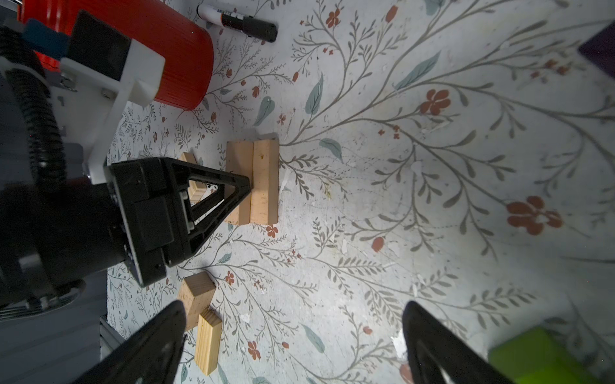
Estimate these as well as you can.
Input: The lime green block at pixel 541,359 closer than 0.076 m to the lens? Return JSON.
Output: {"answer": false}
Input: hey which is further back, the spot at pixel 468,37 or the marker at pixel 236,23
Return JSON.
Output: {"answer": "marker at pixel 236,23"}
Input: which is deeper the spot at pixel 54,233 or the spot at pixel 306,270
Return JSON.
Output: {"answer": "spot at pixel 306,270"}
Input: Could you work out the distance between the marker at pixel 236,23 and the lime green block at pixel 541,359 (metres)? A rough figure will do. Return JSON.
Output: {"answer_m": 0.32}
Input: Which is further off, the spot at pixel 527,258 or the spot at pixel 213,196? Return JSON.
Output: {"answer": "spot at pixel 213,196"}
